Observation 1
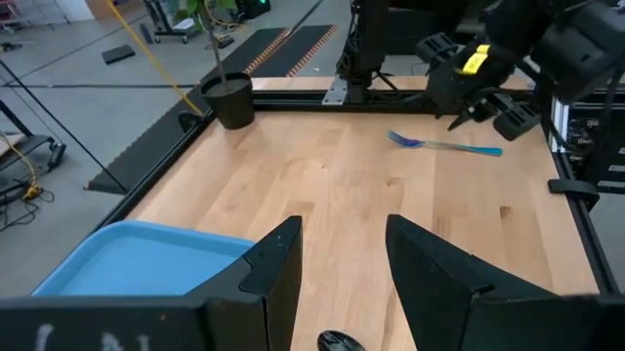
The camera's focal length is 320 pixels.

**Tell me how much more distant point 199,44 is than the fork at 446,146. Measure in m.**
3.42 m.

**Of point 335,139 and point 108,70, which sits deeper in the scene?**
Point 108,70.

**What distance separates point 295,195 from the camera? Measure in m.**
0.56 m.

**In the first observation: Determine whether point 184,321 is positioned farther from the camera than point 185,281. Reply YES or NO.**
NO.

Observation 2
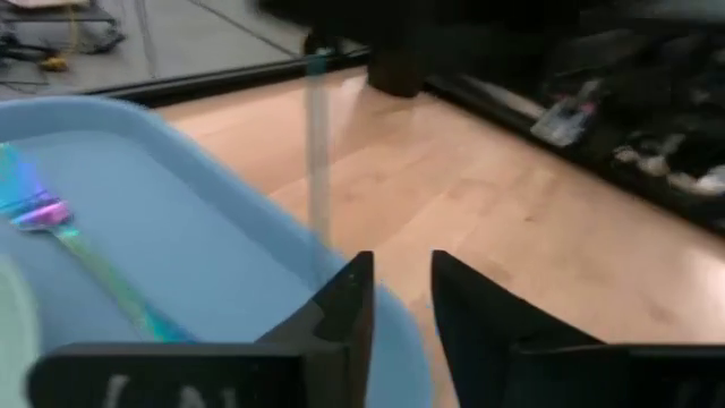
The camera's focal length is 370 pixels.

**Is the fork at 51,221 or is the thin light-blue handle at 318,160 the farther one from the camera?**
The thin light-blue handle.

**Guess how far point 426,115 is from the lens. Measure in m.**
0.50 m.

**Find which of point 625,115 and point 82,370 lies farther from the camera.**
Point 625,115.

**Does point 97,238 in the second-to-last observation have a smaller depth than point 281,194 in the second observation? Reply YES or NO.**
NO.

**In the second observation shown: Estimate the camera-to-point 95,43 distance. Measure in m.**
2.20 m.

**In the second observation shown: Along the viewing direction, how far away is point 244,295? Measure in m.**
0.22 m.

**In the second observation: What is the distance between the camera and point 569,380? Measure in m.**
0.04 m.

